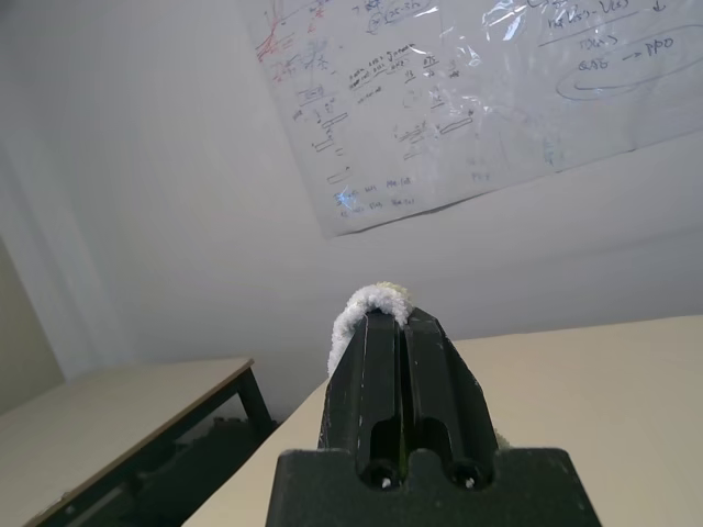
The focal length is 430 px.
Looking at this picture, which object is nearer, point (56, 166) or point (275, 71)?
point (275, 71)

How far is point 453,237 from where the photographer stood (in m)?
1.256

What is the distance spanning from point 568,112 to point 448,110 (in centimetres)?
29.4

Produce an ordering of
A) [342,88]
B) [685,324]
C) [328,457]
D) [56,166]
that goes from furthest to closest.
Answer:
[56,166], [342,88], [685,324], [328,457]

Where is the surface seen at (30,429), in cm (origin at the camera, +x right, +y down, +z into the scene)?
(-99.3, 52.0, 135.7)

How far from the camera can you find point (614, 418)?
1.917ft

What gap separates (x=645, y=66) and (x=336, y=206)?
34.19 inches

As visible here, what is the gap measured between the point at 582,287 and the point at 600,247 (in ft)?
0.374

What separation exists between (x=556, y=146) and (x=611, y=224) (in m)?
0.235

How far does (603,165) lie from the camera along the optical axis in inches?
40.35

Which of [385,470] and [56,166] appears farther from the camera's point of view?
[56,166]

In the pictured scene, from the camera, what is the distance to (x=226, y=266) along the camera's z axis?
170.3 cm

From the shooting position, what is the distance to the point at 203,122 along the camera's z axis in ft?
5.057

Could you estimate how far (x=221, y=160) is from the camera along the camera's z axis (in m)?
1.557

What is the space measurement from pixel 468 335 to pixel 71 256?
1.851 m

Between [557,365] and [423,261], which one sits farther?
[423,261]

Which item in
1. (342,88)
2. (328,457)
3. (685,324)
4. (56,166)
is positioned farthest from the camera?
(56,166)

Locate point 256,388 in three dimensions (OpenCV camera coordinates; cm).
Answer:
(-27.8, 39.1, 137.5)

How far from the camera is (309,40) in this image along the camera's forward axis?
127.8 centimetres

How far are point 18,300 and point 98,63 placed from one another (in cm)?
111.3

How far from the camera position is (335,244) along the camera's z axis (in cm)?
144.7

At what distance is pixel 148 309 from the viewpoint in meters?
2.011

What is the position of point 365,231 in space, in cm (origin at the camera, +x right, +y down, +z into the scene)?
(6.8, -10.9, 138.3)
